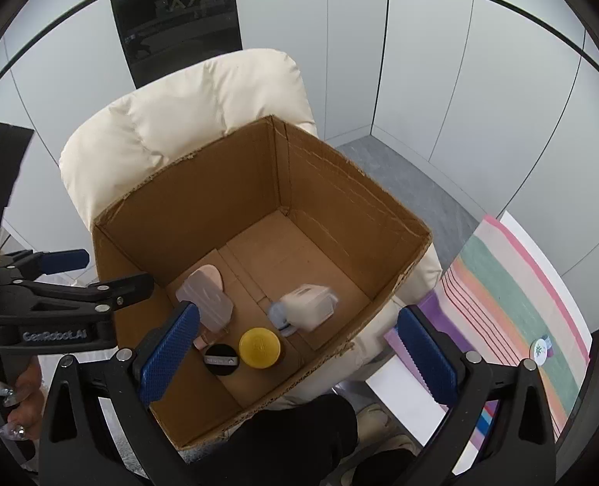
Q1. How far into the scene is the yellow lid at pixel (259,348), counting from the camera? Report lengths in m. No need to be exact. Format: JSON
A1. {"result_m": 0.29}

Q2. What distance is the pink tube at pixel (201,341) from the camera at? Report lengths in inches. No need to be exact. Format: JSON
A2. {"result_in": 13}

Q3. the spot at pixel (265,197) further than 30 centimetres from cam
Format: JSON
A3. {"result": true}

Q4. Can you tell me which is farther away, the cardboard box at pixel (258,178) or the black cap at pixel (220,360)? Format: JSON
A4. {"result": "cardboard box"}

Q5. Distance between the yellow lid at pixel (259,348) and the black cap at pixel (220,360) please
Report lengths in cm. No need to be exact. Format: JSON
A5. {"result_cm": 9}

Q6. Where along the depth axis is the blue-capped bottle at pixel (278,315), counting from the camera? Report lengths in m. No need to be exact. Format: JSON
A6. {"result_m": 0.36}

